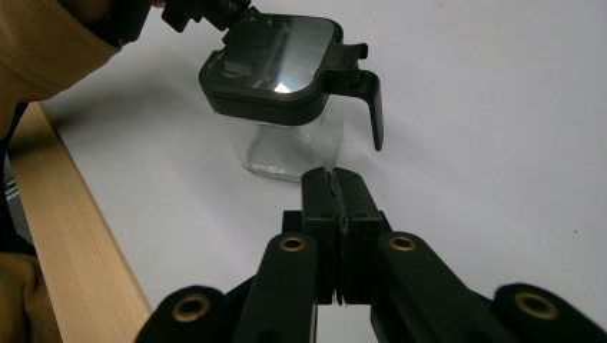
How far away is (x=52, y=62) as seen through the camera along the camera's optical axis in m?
0.229

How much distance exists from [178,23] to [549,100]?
28.9cm

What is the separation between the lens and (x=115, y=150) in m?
0.271

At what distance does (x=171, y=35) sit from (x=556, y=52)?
0.395m

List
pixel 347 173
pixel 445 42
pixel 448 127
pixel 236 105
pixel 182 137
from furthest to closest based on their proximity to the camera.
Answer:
pixel 445 42
pixel 182 137
pixel 448 127
pixel 236 105
pixel 347 173

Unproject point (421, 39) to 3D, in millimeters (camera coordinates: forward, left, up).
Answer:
(306, -117, 131)

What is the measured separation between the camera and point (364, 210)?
8.0 cm

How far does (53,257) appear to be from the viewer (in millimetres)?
228

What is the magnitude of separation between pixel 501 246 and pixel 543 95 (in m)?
0.145

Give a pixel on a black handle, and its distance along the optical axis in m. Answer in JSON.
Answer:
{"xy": [372, 97], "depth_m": 0.174}

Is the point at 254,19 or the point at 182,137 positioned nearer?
the point at 254,19

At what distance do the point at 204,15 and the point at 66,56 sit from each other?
113 mm

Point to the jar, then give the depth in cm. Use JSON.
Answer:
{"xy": [279, 146], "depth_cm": 19.5}

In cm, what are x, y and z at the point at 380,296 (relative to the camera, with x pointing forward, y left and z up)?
(7.2, -1.8, -2.9)

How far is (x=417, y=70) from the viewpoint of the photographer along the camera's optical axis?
282 mm

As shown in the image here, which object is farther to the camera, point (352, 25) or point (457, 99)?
point (352, 25)

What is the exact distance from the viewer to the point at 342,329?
17.4 centimetres

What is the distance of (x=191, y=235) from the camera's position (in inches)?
8.55

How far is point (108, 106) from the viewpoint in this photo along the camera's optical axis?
305 millimetres
